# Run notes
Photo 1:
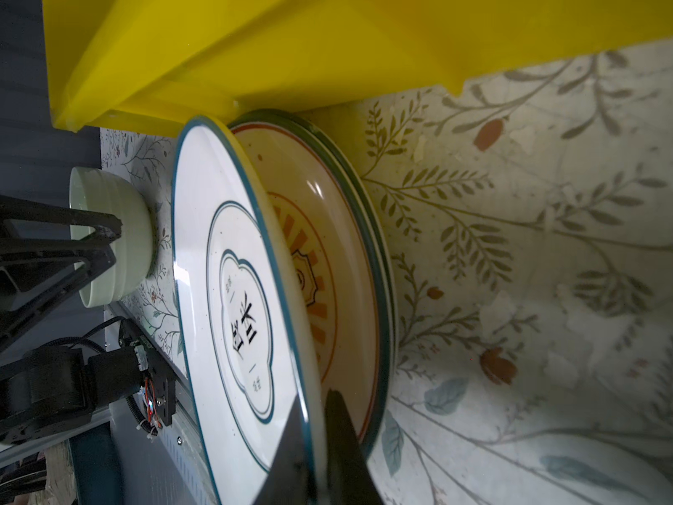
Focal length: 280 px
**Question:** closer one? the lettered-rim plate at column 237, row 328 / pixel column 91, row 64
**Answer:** pixel column 91, row 64

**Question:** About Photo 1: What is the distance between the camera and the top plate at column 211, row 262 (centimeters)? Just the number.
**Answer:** 17.8

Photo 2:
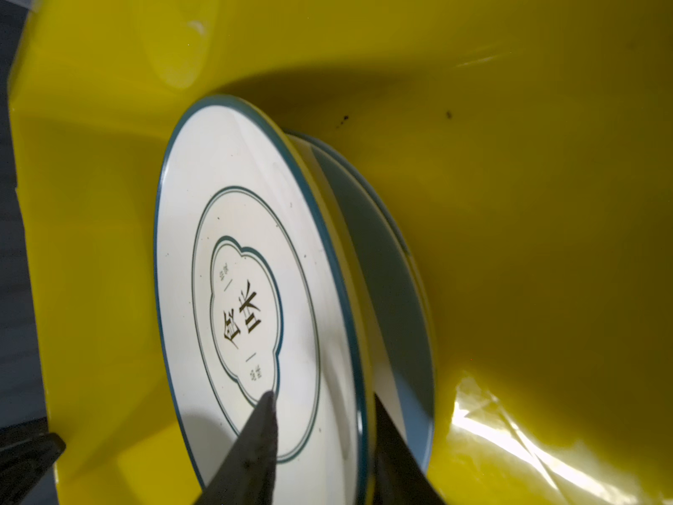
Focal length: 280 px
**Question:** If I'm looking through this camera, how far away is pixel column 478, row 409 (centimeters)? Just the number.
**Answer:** 10.6

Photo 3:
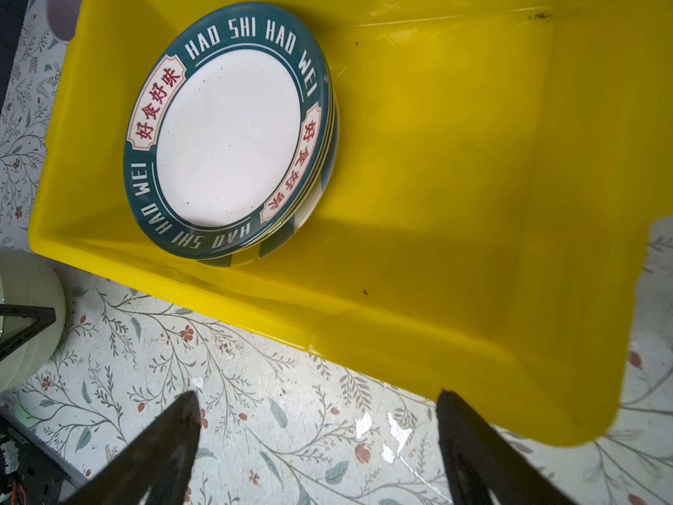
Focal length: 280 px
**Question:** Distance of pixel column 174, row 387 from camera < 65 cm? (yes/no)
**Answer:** yes

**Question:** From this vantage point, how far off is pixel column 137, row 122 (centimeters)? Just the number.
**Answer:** 25.0

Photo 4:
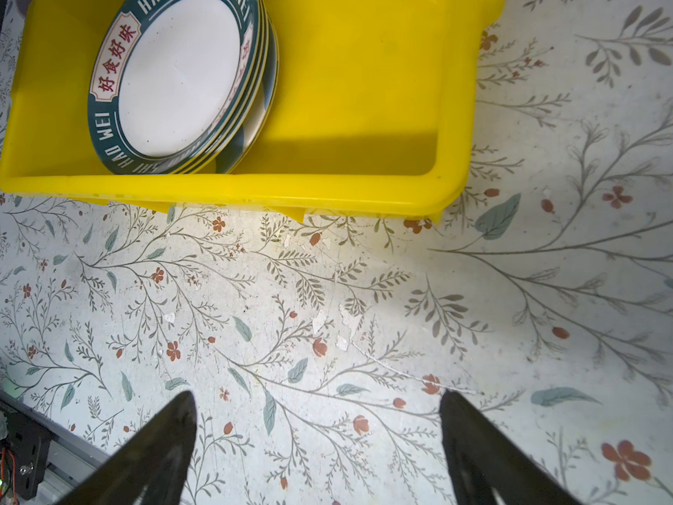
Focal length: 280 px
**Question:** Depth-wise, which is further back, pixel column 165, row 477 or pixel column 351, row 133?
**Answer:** pixel column 351, row 133

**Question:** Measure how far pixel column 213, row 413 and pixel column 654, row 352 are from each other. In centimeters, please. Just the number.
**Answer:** 30.1

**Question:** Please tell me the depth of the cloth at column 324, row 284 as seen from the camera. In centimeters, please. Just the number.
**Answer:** 22.4

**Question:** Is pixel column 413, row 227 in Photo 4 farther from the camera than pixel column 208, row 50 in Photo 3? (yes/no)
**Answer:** no

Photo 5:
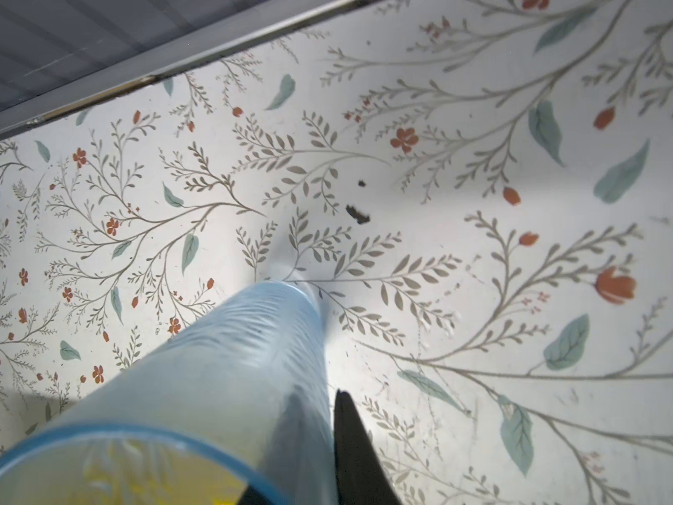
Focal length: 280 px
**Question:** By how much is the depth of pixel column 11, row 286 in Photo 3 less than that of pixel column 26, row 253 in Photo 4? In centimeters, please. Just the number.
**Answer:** 10.3

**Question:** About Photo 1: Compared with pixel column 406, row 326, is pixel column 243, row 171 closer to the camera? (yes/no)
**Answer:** yes

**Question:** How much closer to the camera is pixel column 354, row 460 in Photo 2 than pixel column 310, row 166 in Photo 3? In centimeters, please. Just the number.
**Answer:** 11.7

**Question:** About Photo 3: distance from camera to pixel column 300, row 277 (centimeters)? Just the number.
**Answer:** 23.5

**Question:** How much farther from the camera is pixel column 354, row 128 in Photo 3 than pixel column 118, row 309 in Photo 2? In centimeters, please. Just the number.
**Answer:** 4.0

